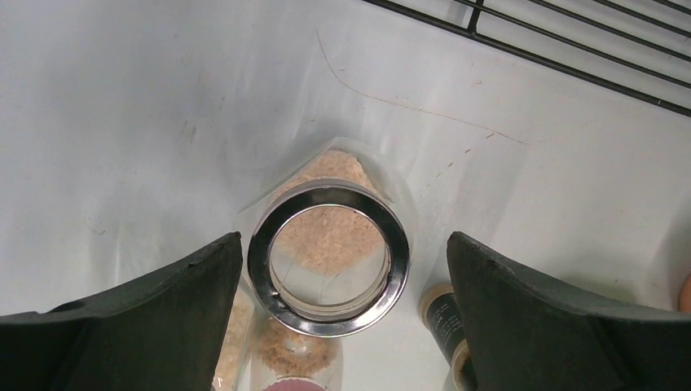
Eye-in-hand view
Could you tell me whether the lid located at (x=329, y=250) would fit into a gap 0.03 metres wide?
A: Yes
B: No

B

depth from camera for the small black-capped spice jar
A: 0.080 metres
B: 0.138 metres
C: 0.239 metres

C

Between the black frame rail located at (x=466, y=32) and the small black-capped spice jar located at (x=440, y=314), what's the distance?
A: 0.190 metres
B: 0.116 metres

A

